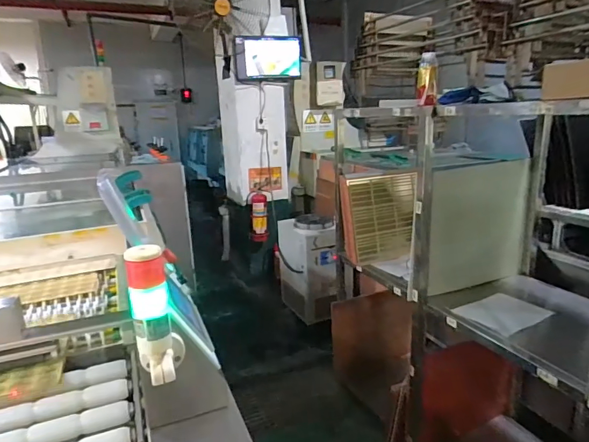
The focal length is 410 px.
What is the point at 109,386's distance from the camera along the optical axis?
35.69 inches

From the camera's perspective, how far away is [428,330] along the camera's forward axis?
2.617 metres

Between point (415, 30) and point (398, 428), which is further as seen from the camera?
point (398, 428)

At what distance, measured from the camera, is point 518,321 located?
1442 mm

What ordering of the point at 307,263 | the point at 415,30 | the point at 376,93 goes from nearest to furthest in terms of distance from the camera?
1. the point at 415,30
2. the point at 376,93
3. the point at 307,263

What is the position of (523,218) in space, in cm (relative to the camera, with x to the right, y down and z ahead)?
(97.0, -1.3, 175.9)

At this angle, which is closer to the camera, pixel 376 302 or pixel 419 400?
pixel 419 400

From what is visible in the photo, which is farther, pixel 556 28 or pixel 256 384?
pixel 256 384

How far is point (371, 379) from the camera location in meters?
2.314

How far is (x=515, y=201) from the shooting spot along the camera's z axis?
174.0 centimetres

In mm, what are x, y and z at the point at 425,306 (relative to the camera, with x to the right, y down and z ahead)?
(507, 332, 1605)

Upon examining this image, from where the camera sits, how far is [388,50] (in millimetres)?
1835

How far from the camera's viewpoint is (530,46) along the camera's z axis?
3.956ft

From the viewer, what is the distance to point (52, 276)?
5.165 ft

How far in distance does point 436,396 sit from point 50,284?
1630 mm

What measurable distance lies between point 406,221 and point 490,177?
458 millimetres

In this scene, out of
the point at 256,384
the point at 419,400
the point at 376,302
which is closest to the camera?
the point at 419,400

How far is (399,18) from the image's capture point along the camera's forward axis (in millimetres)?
1696

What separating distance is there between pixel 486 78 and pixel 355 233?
0.896 metres

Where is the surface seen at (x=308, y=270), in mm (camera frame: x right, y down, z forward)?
(98, 351, 2963)

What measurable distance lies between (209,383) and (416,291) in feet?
3.354

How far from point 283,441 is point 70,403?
1690mm

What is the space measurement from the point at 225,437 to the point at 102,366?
46.9 centimetres
